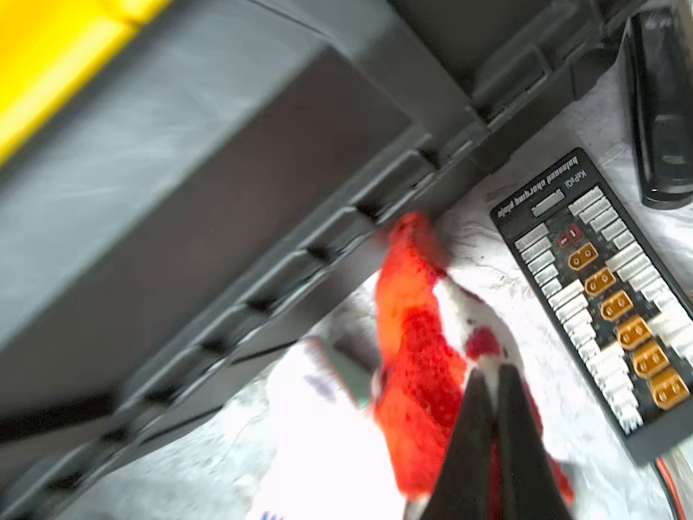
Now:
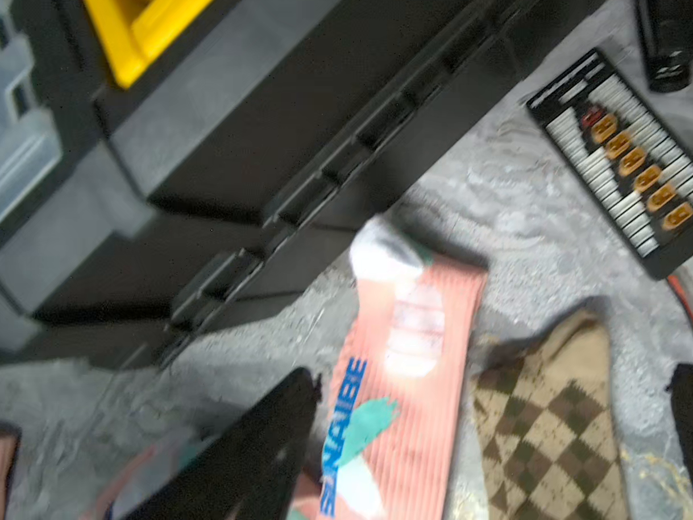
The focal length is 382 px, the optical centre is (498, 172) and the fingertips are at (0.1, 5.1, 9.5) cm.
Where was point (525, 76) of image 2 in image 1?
[493, 170]
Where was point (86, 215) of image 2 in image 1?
out of view
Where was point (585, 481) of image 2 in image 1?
out of view
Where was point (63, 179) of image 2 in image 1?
out of view
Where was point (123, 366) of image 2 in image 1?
out of view
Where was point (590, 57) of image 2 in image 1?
[570, 161]
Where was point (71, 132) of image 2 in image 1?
out of view
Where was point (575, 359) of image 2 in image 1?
out of view
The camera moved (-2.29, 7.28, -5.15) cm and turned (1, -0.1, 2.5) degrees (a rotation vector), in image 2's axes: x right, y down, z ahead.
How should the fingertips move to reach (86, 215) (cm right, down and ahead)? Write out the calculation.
In image 1: out of view, so can't triangulate
Depth by eye ≈ 15.5 cm
Right of the camera ≈ -16.8 cm
Down from the camera ≈ 1.6 cm
From the fingertips = (right, down, depth) − fingertips = (-16.8, 1.6, 15.5) − (0.1, 5.1, 9.5) = (-16.9, -3.5, 6.0) cm
If I closed now, would that point be between the fingertips? no
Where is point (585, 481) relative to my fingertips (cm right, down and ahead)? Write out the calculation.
In image 1: out of view, so can't triangulate
Depth by eye ≈ 23.0 cm
Right of the camera ≈ 5.3 cm
Down from the camera ≈ 17.3 cm
From the fingertips = (right, down, depth) − fingertips = (5.3, 17.3, 23.0) − (0.1, 5.1, 9.5) = (5.2, 12.2, 13.5) cm
If I closed now, would that point be between the fingertips? no
